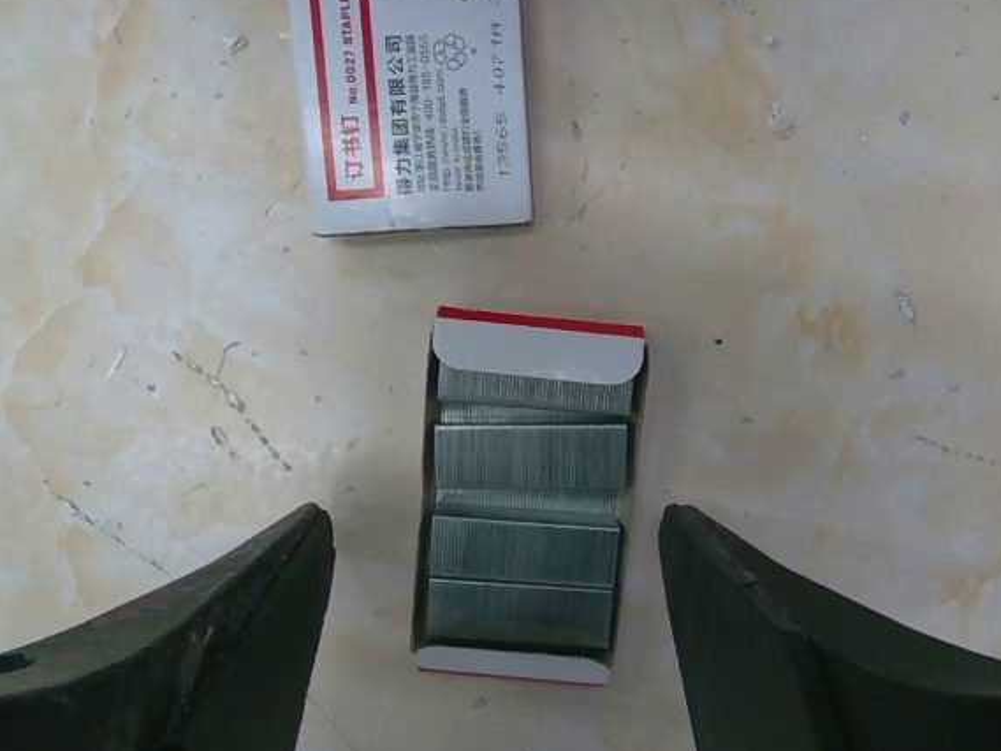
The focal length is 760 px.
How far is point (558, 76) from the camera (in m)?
0.139
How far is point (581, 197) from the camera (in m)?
0.143
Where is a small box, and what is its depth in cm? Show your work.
Pixel: (407, 50)
Edge pixels: (302, 112), (524, 98)
Span in pixels = sqrt((524 - 302)^2 + (112 - 98)^2) = 222 px
True span: about 4.0 cm
Depth = focal length * true span / span in pixels = 760 * 4.0 / 222 = 13.7 cm
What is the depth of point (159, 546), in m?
0.157
